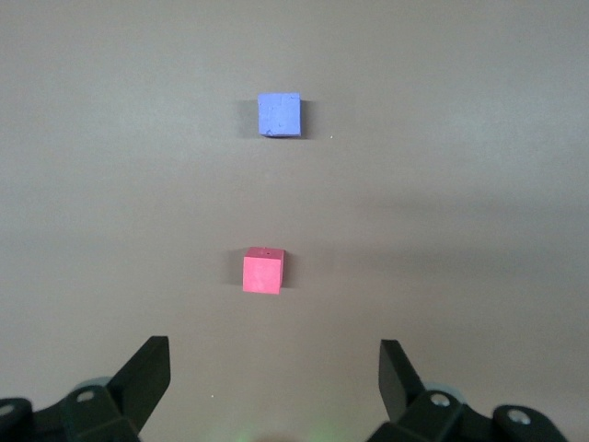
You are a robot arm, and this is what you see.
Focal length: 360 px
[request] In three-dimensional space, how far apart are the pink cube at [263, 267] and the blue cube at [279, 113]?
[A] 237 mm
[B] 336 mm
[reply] [A]
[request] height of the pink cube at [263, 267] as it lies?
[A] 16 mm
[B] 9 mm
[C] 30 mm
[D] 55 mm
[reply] [D]
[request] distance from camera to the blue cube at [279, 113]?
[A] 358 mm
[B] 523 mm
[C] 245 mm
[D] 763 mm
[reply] [B]
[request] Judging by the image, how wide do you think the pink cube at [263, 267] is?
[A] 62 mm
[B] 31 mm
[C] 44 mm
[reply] [A]
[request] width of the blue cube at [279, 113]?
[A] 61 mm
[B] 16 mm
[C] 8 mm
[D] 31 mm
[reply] [A]
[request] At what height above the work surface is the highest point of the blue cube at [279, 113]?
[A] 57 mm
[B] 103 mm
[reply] [A]
